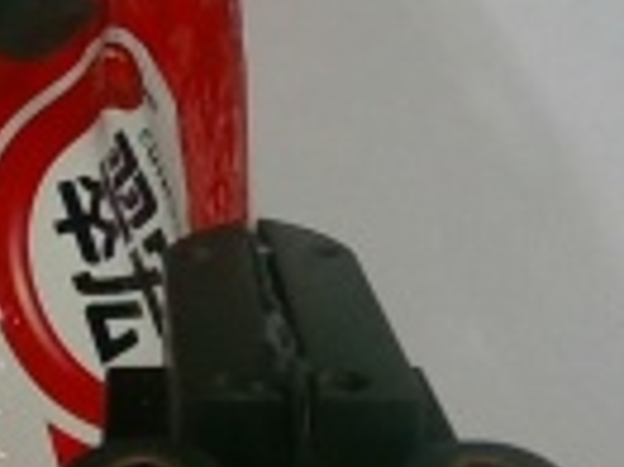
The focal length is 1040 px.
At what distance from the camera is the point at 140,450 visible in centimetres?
7.6

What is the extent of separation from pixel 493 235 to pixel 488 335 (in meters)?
0.020

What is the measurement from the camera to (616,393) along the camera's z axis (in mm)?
181

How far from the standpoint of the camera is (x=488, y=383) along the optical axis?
0.184 m

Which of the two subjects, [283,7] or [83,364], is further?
[283,7]

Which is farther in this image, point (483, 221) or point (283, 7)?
point (283, 7)

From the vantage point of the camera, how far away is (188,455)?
0.075 meters

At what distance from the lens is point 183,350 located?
3.49 inches

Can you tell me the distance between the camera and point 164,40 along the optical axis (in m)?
0.182

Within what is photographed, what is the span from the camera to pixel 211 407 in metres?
0.081

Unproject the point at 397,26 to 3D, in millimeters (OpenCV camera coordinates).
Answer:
(17, -43, 219)

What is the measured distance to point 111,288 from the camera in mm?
189

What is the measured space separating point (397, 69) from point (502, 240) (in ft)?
0.141

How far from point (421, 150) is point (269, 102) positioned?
0.032m

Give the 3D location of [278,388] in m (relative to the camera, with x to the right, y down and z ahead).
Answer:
(-0.003, 0.012, 0.084)

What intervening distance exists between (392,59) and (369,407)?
0.142m

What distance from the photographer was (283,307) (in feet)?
0.330

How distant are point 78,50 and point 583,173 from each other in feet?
0.339

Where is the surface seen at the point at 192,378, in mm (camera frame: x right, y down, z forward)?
(-10, 12, 84)

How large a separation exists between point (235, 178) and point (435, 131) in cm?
6.0
